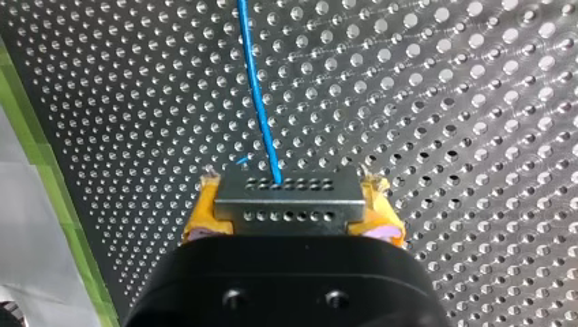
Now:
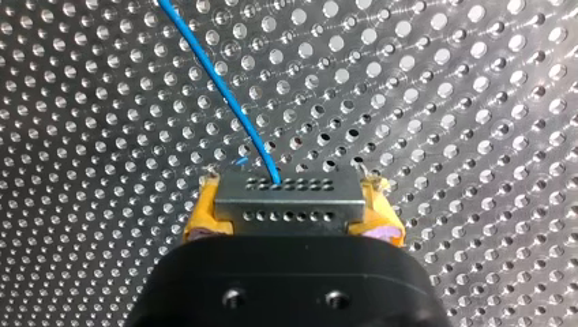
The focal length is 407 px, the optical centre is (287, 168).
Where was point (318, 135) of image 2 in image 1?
[449, 199]
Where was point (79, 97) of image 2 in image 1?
[237, 145]
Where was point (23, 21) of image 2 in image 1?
[199, 82]
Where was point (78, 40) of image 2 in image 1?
[244, 102]
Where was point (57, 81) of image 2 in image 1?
[221, 131]
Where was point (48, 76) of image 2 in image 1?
[213, 127]
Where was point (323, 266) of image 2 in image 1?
on the gripper
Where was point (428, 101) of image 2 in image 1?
[561, 184]
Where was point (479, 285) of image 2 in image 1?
out of view
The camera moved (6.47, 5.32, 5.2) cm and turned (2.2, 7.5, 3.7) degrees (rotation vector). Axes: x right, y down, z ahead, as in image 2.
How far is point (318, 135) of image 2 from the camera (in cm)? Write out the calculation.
In image 1: (449, 199)
Lens distortion: small
With the camera's turn undone = (449, 199) rotated by (-2.2, -7.5, -3.7) degrees = (393, 205)
Disparity in x = 393 − 318 = 75 px
Pixels from centre = 393 − 287 = 106 px
Depth = (focal length × move right − pixels from centre × move ahead) / disparity = (407 × 6.47 − 106 × 5.2) / 75 = (2633.29 − 551.2) / 75 = 2082.09 / 75 = 27.8 cm
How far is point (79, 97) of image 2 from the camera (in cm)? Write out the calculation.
In image 1: (237, 145)
Lens distortion: small
With the camera's turn undone = (237, 145) rotated by (-2.2, -7.5, -3.7) degrees = (181, 165)
Disparity in x = 181 − 79 = 102 px
Pixels from centre = 181 − 287 = -106 px
Depth = (focal length × move right − pixels from centre × move ahead) / disparity = (407 × 6.47 − (-106) × 5.2) / 102 = (2633.29 − (-551.2)) / 102 = 3184.49 / 102 = 31.2 cm
